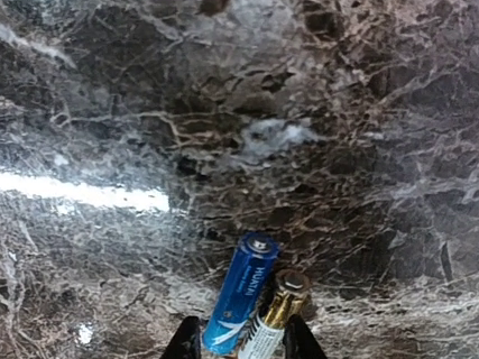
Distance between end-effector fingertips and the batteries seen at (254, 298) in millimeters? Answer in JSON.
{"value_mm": 10}

